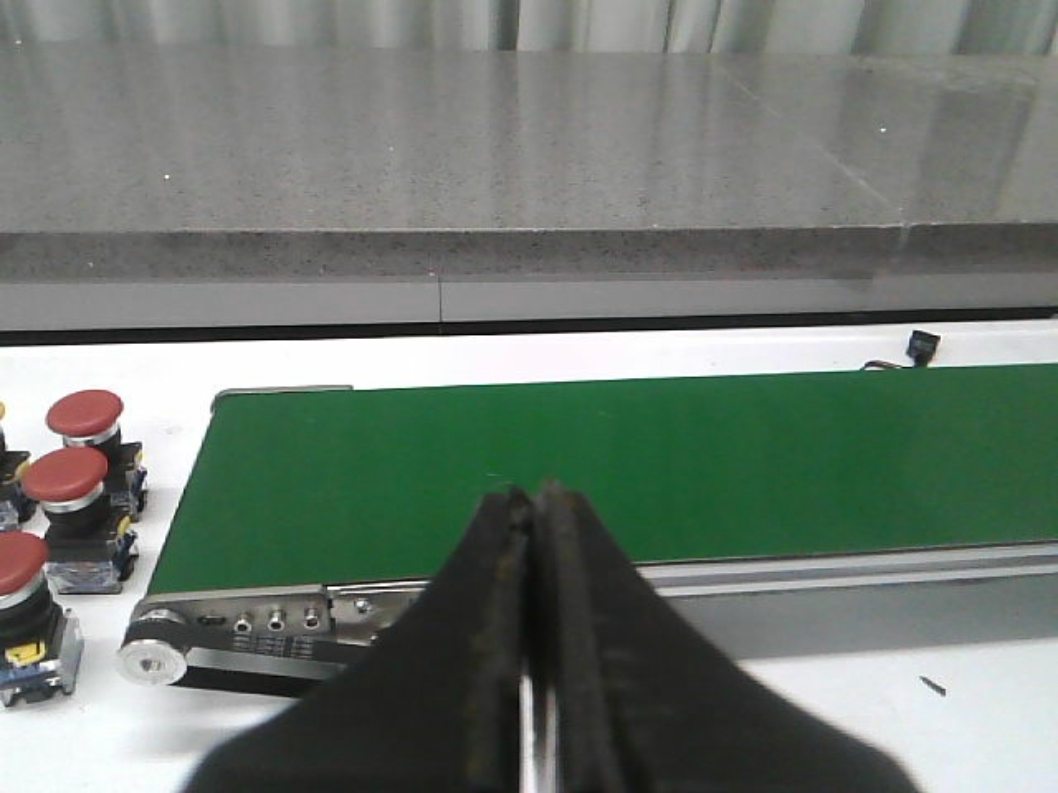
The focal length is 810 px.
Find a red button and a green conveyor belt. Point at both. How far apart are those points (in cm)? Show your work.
Red button: pixel (83, 413), depth: about 44.7 cm
Green conveyor belt: pixel (318, 486), depth: about 40.8 cm
Gap in the image plane: about 14.2 cm
Depth gap = 44.7 - 40.8 = 3.9 cm
Distance = sqrt(gap in the image plane^2 + depth gap^2) = sqrt(14.2^2 + 3.9^2) = 14.7 cm
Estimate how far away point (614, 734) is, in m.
0.064
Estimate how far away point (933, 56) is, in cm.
123.6
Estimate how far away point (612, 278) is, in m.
0.657
